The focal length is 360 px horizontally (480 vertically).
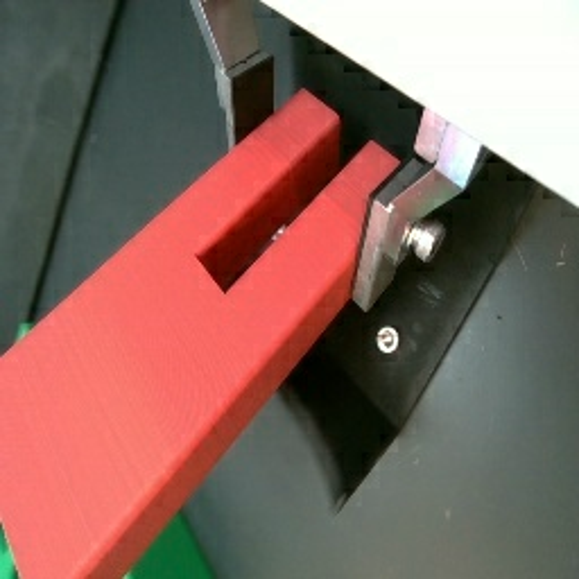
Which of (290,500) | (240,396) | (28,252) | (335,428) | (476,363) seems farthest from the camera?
(28,252)

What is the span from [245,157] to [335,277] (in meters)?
0.056

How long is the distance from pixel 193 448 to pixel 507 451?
13.5 cm

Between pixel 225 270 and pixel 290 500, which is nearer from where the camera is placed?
pixel 225 270

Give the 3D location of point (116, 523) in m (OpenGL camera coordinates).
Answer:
(-0.044, -0.046, -0.093)

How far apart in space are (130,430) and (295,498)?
0.433 ft

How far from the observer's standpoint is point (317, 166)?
15.8 cm

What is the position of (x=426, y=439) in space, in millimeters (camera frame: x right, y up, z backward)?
(69, -54, -170)

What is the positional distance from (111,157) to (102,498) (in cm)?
26.9

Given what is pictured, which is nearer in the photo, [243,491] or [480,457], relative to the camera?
[480,457]

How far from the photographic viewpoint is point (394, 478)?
178mm

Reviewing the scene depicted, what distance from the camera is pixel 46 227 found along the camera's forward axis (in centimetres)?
34.4

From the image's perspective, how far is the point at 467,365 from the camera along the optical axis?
6.36 inches

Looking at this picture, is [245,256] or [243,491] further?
[243,491]

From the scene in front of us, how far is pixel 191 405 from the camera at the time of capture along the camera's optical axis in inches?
4.12

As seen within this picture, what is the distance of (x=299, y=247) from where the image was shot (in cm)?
12.9

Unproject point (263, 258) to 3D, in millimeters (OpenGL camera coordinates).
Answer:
(-7, 9, -128)

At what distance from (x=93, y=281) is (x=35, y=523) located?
0.057 m

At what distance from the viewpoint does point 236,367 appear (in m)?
0.110

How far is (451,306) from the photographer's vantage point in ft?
0.523

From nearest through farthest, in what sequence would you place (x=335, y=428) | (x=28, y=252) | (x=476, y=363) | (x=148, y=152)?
(x=335, y=428) < (x=476, y=363) < (x=148, y=152) < (x=28, y=252)

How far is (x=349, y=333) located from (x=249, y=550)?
0.127 m

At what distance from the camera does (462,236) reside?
6.21 inches
